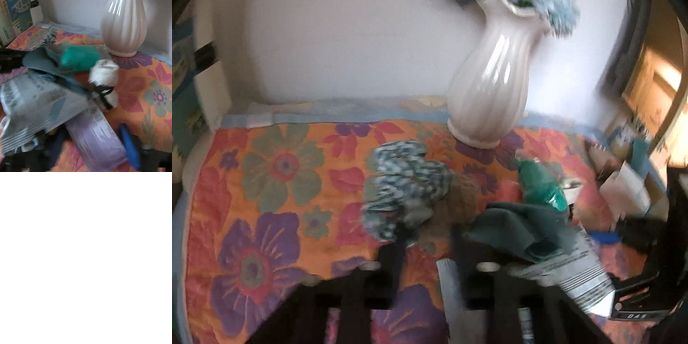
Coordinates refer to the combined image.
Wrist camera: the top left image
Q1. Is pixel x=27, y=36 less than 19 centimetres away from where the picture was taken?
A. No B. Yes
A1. A.

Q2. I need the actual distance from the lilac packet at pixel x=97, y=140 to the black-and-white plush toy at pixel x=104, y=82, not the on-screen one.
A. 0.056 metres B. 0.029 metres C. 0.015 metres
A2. A.

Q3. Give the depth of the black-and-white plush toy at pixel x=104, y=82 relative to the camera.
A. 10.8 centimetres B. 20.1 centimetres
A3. A.

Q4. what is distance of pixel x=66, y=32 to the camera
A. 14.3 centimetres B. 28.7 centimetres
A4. B.

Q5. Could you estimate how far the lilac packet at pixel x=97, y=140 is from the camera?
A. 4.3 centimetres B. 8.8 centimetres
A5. B.

